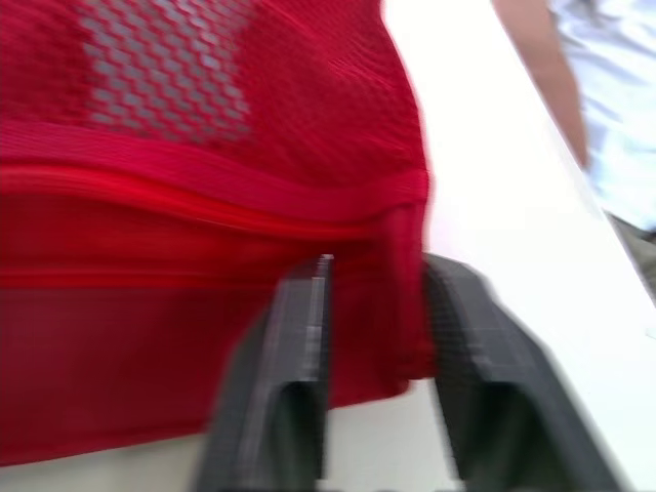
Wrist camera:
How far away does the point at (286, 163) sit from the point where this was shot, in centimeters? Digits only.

11.2

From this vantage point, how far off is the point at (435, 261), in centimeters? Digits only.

8.1

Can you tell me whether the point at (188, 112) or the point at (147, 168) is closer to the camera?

point at (147, 168)

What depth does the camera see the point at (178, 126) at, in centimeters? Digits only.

11.2

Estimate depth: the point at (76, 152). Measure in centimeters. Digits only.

8.0

